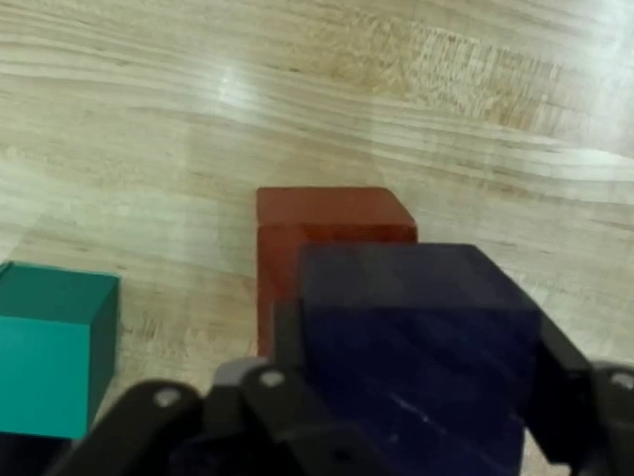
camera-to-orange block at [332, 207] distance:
0.226 m
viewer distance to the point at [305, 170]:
0.248 m
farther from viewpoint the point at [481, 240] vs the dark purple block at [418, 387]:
The point at [481, 240]
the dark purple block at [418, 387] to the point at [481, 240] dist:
0.131 m
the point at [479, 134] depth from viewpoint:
0.248 m
